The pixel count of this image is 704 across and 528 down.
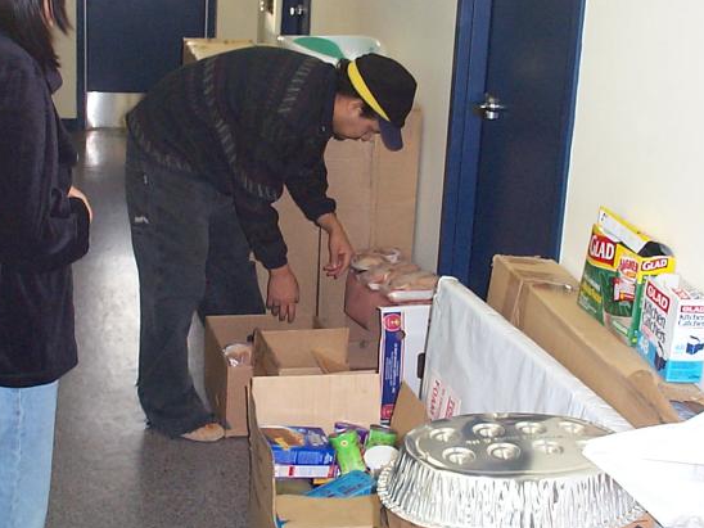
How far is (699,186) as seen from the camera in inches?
82.5

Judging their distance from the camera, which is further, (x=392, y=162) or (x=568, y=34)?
(x=392, y=162)

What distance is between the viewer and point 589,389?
2055 mm

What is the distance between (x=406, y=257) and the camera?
3931 mm

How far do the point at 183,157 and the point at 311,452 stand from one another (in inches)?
37.1

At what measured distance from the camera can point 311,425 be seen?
2813 millimetres

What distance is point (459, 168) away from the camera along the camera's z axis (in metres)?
3.60

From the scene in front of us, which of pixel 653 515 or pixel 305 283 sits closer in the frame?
pixel 653 515

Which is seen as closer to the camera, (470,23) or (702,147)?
(702,147)

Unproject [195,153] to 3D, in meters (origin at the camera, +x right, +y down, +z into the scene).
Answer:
(-0.42, -0.30, 3.10)

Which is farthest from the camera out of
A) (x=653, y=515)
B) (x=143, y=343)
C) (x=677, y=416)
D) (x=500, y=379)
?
(x=143, y=343)

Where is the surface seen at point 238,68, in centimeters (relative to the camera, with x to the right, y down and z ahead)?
(-30, -51, 303)

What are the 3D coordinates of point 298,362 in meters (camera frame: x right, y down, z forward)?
(-0.15, 0.28, 3.25)

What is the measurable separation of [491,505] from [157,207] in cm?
188

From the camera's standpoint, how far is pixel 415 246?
4.04 m

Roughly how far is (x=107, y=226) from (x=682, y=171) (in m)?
3.88

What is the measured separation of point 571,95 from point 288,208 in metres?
1.40

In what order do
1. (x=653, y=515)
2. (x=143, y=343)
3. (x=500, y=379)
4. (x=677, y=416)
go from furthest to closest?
1. (x=143, y=343)
2. (x=500, y=379)
3. (x=677, y=416)
4. (x=653, y=515)

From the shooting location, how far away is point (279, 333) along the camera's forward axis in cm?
325

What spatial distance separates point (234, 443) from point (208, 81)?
1046mm

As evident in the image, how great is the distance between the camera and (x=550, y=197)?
2.96 meters

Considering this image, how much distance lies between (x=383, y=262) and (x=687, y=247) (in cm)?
166

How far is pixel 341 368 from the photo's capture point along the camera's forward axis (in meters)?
3.16
